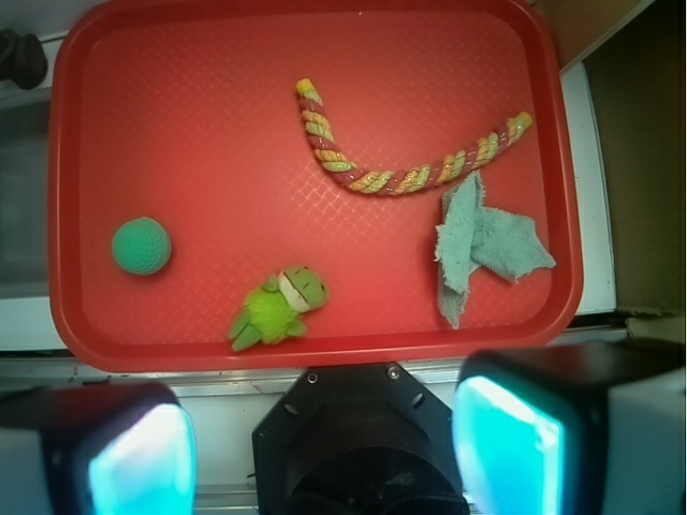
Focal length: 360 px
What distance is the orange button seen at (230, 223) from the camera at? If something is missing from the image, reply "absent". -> absent
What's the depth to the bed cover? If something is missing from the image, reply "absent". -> absent
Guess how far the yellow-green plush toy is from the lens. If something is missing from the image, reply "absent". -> Approx. 0.239 m
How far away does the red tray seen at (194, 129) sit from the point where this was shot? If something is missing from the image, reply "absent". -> Approx. 0.273 m
